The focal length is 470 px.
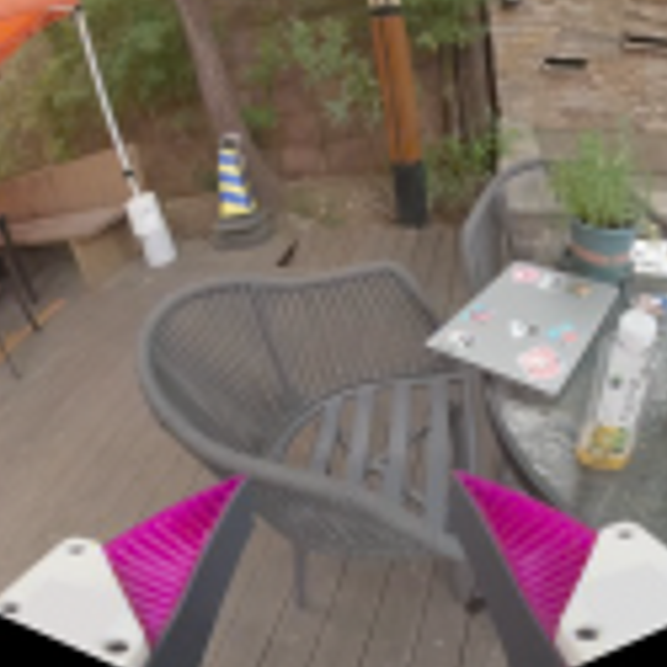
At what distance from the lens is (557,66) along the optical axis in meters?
2.772

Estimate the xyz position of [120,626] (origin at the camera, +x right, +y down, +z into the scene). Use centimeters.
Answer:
(-4.0, 5.6, 6.7)

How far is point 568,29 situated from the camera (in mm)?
2566

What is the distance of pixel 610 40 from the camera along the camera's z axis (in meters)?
2.484

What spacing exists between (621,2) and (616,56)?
46.2 cm

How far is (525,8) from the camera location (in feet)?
8.451

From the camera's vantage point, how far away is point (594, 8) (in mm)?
2377

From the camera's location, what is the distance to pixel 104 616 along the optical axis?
69 millimetres

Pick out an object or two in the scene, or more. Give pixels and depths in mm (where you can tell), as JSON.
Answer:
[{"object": "grey woven chair", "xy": [312, 386]}, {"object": "slim yellowish bottle", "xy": [621, 392]}, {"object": "planter", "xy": [594, 216]}, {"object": "post", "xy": [397, 50], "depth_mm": 2457}]

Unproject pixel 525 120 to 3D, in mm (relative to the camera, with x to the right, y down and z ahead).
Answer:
(1481, -1627, 3106)

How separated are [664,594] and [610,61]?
3.835m

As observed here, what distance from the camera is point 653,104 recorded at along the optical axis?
2636 millimetres

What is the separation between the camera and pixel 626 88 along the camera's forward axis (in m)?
2.656
